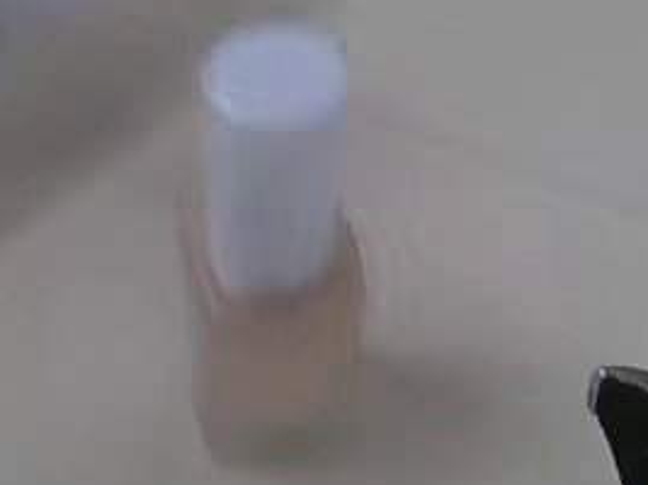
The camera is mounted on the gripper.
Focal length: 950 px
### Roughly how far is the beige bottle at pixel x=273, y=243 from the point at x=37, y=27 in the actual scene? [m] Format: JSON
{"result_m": 0.186}

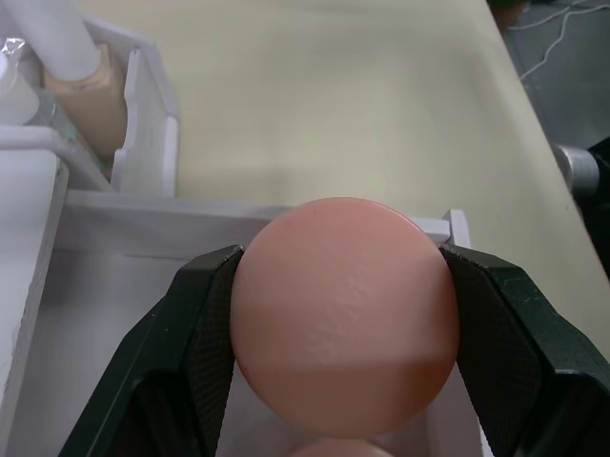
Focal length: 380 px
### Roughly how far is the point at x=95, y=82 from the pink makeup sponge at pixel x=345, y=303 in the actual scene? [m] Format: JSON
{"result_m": 0.179}

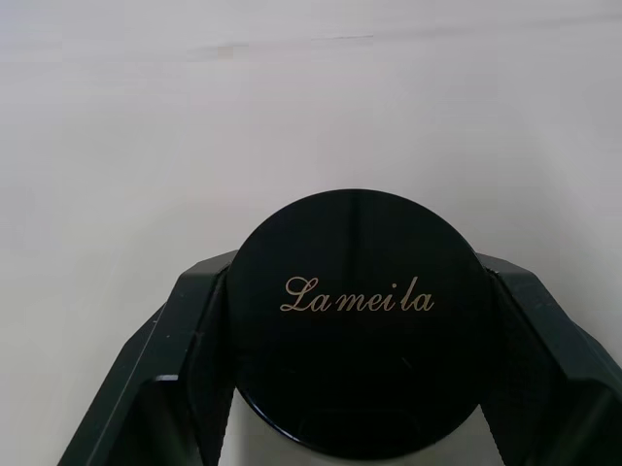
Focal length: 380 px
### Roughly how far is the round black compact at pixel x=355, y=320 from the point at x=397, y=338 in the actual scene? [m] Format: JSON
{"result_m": 0.008}

